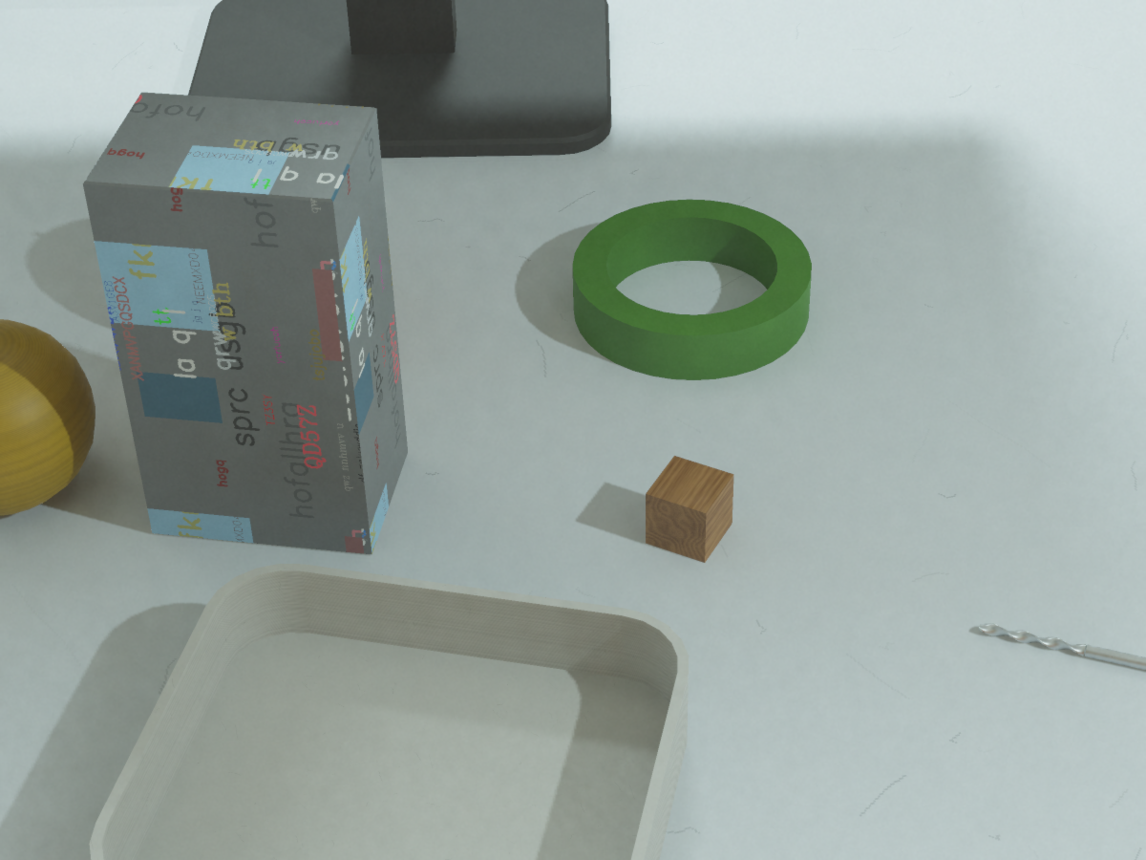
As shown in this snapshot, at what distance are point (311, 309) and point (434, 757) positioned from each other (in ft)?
0.540

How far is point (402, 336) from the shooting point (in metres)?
0.928

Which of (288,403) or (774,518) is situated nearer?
(288,403)

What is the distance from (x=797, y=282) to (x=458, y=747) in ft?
0.943

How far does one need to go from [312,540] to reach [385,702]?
0.092 metres

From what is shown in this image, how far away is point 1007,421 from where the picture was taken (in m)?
0.873

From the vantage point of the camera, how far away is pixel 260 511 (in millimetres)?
811

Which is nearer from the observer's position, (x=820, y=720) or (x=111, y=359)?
(x=820, y=720)

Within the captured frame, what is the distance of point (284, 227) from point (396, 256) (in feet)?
0.838

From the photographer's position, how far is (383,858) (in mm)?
696

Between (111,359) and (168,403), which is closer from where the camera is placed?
(168,403)

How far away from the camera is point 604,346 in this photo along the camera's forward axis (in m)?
0.909

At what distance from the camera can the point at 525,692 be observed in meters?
0.754

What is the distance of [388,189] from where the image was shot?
40.27 inches

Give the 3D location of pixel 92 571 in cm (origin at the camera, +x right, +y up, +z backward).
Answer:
(-18.8, -5.5, -81.3)

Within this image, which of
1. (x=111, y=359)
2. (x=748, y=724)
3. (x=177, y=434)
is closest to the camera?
(x=748, y=724)

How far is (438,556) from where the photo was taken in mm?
815

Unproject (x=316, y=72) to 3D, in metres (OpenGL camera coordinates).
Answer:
(-0.135, 0.188, -1.094)

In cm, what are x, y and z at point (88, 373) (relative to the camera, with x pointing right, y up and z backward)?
(-21.2, 2.5, -91.2)

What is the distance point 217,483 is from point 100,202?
0.425 ft

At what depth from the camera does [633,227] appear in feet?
3.113

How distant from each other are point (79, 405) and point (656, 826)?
11.67 inches

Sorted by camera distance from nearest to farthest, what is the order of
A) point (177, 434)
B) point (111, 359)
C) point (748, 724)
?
point (748, 724) < point (177, 434) < point (111, 359)
